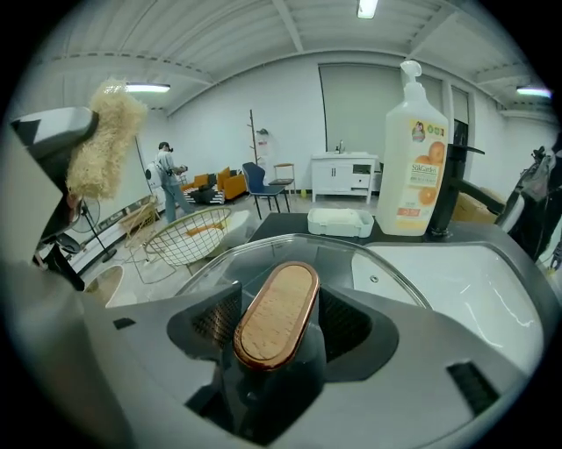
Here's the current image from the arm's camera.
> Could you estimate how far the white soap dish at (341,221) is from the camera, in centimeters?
22.7
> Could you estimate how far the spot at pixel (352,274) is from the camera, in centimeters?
16.2
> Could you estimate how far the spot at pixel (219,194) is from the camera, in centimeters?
255.4
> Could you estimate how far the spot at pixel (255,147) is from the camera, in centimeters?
218.0
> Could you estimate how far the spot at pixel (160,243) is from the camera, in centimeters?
157.4
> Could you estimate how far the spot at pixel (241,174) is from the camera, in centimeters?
291.9
